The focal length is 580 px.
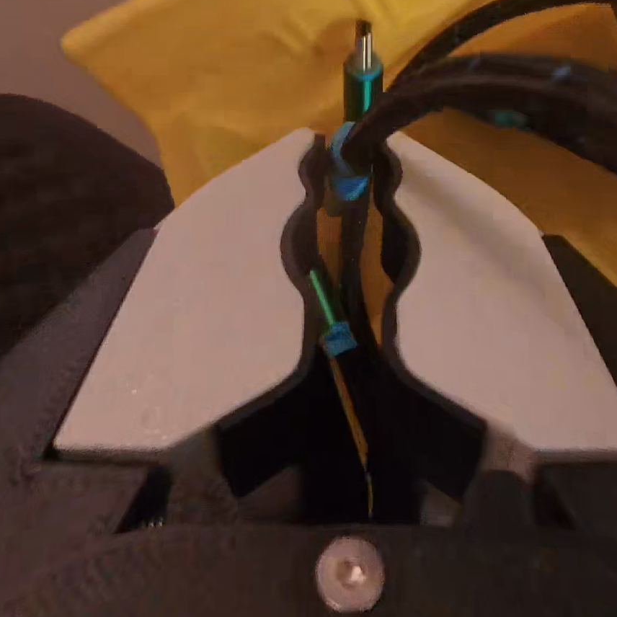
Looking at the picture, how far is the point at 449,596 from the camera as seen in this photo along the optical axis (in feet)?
0.180

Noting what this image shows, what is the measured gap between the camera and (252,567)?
0.057 metres

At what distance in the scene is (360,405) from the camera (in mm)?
194

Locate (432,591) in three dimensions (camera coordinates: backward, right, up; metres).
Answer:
(-0.055, 0.011, -0.023)

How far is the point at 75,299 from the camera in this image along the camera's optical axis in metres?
0.087

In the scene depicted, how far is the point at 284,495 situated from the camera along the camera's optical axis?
21.9 cm

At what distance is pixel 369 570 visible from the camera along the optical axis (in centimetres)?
5.8

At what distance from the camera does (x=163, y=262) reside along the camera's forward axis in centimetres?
9.1

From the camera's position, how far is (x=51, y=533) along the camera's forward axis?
0.212ft

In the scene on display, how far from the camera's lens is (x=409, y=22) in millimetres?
149
